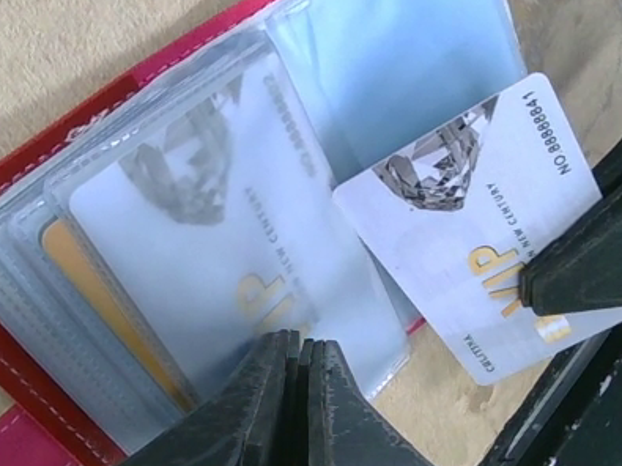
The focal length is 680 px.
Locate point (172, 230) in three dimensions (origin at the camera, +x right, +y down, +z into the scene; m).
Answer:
(-0.027, 0.000, 0.132)

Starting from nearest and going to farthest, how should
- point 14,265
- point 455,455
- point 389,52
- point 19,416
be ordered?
point 14,265 → point 19,416 → point 389,52 → point 455,455

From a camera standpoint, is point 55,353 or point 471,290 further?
point 471,290

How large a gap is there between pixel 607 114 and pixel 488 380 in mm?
126

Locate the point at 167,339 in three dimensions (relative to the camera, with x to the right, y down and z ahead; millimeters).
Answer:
(-28, 21, 135)

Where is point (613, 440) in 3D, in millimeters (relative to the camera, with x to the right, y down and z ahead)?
(136, 93, 298)

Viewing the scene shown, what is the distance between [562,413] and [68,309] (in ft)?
0.729

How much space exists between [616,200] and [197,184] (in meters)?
0.096

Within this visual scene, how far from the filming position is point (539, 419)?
0.270 m

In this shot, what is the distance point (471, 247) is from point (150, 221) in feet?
0.258

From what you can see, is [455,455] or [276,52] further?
[455,455]

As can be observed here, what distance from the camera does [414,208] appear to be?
159 millimetres

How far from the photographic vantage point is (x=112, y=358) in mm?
133

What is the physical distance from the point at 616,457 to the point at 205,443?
10.83 inches

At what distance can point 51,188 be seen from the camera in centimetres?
11.7

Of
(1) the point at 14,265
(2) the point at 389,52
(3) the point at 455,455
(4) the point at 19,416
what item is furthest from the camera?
(3) the point at 455,455

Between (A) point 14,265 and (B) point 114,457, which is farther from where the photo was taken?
(B) point 114,457

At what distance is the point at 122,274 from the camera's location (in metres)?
0.127

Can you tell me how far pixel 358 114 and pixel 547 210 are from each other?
0.166ft

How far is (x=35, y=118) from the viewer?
0.439 feet

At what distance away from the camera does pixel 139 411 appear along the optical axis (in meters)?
0.140

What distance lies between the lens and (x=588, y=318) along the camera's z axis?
0.584ft

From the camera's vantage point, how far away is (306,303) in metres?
0.157
